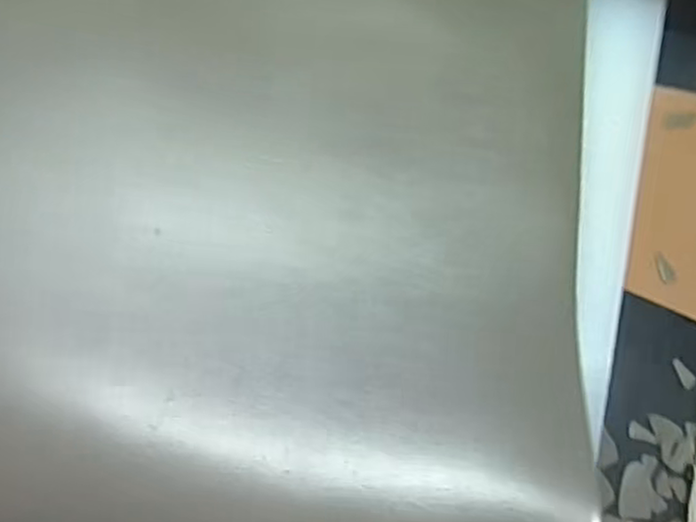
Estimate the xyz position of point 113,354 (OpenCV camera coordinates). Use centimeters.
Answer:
(-15.1, 6.0, 43.3)

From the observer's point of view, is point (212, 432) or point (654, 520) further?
point (654, 520)

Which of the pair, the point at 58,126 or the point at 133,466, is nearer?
the point at 133,466

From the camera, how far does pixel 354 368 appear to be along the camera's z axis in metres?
0.45

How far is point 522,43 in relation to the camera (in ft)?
1.75

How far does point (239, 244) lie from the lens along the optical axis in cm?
46.7

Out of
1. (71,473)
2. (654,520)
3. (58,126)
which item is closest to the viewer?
(71,473)

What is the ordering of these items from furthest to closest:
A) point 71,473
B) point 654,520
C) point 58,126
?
point 654,520
point 58,126
point 71,473

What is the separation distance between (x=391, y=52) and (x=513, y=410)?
10.58 inches

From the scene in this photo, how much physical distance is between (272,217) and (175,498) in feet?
0.64

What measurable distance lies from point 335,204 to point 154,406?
0.18 m

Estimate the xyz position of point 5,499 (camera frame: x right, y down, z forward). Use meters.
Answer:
(-0.214, 0.149, 0.412)

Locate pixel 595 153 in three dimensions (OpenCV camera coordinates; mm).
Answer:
(182, -78, 525)

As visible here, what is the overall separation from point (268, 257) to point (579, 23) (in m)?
0.30

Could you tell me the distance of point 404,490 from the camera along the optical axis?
426mm

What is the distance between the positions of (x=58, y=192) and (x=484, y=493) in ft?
1.12

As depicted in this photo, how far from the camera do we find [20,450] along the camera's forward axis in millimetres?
418

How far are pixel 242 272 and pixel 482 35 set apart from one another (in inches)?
9.97

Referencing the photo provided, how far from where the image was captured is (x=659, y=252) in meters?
0.56

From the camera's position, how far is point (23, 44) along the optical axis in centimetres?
47.6

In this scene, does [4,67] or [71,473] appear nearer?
[71,473]

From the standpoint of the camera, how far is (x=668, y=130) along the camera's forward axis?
58.4cm

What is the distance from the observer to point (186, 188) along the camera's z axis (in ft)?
1.54
